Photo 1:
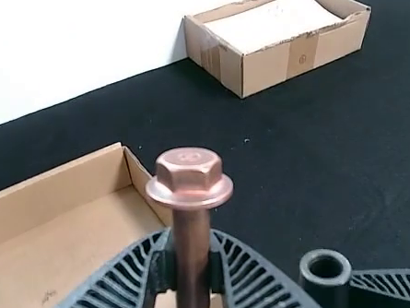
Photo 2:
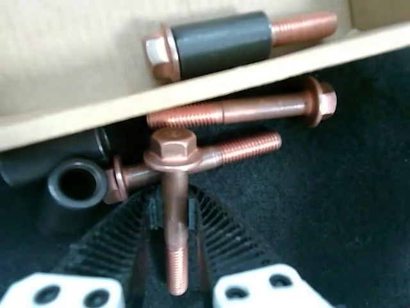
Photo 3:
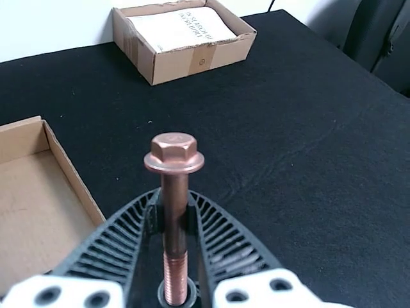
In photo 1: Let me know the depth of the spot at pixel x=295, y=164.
Approximately 42.9cm.
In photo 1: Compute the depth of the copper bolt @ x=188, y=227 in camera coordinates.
Approximately 11.3cm.
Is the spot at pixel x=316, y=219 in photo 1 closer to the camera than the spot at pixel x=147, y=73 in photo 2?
No.
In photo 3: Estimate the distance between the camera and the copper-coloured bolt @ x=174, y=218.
Approximately 12.0cm.
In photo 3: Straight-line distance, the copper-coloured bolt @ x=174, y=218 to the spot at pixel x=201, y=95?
Approximately 37.8cm.
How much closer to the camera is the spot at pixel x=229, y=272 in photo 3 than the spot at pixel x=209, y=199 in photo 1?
2.4cm.
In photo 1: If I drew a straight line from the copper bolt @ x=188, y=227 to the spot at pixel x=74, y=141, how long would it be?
Approximately 41.2cm.
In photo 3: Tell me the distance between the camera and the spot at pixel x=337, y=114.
Approximately 51.8cm.
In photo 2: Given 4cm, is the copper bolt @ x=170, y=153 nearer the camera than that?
No.
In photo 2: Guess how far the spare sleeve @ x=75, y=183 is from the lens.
Approximately 12.0cm.
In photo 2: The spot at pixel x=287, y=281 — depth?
Approximately 7.9cm.
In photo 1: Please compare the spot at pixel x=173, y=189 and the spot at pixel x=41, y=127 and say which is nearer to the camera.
The spot at pixel x=173, y=189.
